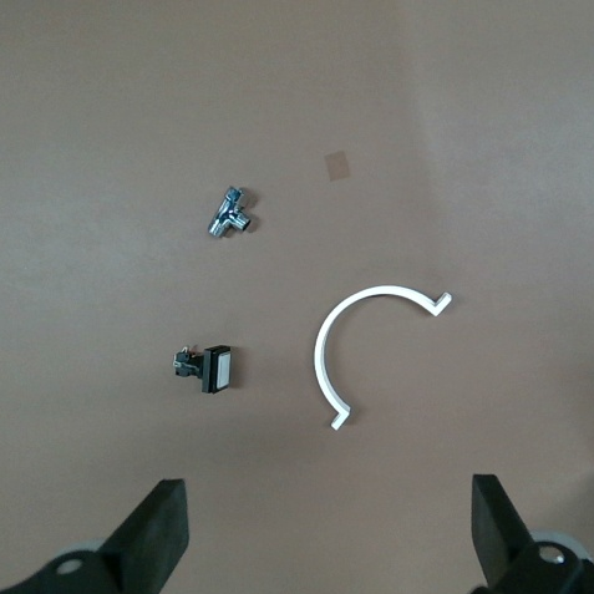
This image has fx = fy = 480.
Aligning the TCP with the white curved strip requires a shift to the right.
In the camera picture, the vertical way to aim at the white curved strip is up.
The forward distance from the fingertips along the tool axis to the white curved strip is 36.7cm.
